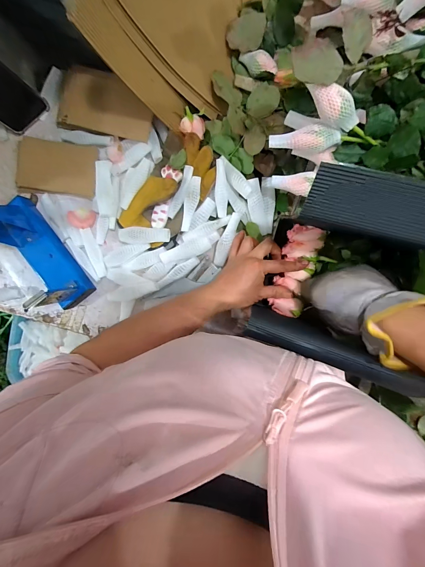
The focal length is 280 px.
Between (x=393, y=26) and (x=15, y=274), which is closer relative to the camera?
(x=393, y=26)

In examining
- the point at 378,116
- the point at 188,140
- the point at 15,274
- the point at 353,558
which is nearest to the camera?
the point at 353,558

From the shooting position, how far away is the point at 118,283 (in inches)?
19.43

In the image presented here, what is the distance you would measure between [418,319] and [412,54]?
0.294 meters

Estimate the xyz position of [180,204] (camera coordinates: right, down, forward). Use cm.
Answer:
(-5.4, -13.2, 46.6)

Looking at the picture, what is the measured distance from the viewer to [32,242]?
1.627 feet

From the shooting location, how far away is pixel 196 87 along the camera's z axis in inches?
17.03

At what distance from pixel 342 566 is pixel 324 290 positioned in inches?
10.15

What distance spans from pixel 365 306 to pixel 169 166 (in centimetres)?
36.4

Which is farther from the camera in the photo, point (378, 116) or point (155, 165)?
point (155, 165)

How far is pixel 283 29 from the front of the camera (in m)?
0.434

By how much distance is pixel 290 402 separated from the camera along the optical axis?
192mm

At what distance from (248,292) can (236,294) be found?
0.060 feet

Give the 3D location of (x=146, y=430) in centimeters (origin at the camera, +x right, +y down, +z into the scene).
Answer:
(-4.1, 9.1, 17.3)

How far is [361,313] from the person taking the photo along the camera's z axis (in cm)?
30.9

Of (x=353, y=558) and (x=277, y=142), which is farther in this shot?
(x=277, y=142)

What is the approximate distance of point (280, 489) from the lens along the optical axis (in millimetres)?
159

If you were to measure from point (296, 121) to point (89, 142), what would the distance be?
0.350 metres

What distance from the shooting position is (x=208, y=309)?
384mm

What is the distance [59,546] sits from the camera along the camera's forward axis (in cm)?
12.6

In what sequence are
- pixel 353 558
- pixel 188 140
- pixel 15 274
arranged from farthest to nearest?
1. pixel 15 274
2. pixel 188 140
3. pixel 353 558

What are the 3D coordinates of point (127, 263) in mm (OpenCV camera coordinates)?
(-153, -36, 502)

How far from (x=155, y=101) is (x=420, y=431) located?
67.4cm
